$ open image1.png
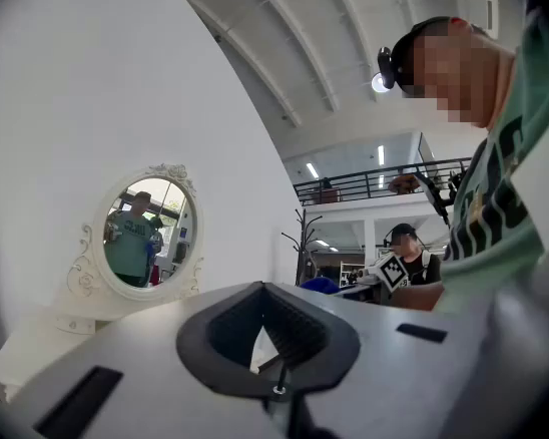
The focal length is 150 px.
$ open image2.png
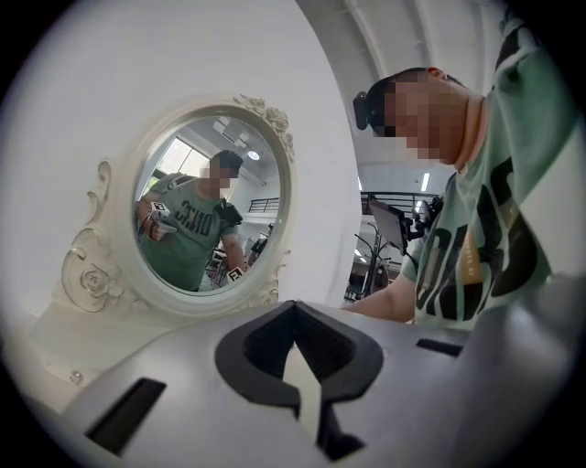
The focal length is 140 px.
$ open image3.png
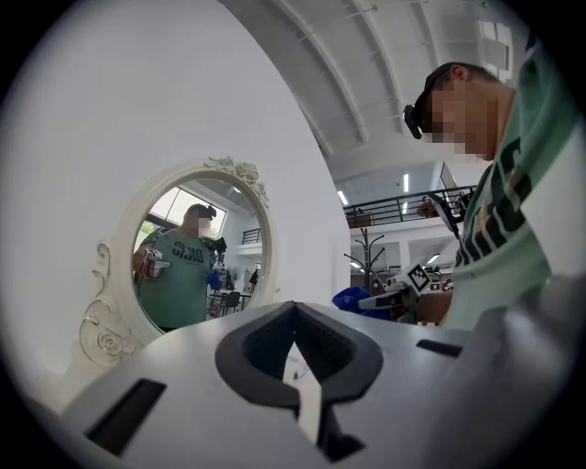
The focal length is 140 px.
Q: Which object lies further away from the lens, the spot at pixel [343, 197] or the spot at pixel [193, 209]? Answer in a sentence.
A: As for the spot at pixel [343, 197] and the spot at pixel [193, 209], the farther away is the spot at pixel [343, 197].
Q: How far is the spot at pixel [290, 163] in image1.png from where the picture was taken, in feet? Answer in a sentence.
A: Relative to the camera, the spot at pixel [290, 163] in image1.png sits at a depth of 18.8 feet.
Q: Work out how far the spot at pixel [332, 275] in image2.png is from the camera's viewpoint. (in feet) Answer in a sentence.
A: Measured from the camera, the spot at pixel [332, 275] in image2.png is 3.7 feet away.
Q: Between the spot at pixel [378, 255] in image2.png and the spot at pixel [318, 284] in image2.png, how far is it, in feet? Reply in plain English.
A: Straight-line distance, the spot at pixel [318, 284] in image2.png to the spot at pixel [378, 255] in image2.png: 1.9 feet.
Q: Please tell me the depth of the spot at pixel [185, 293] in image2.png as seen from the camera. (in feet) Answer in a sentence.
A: The estimated depth of the spot at pixel [185, 293] in image2.png from the camera is 1.0 feet.
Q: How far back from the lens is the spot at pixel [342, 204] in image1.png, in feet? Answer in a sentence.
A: The spot at pixel [342, 204] in image1.png is at a depth of 11.9 feet.
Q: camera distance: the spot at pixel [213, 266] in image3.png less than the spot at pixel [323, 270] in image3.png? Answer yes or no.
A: yes
